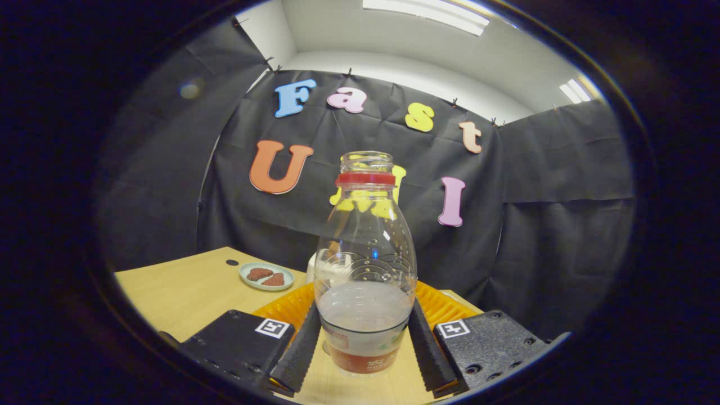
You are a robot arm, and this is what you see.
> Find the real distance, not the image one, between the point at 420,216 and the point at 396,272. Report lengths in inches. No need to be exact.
32 in
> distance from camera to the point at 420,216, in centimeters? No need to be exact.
85 cm
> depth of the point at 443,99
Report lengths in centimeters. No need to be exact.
100 cm
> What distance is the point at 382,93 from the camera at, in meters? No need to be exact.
0.94 m
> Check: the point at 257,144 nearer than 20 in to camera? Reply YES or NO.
NO
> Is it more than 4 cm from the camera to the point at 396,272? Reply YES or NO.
YES
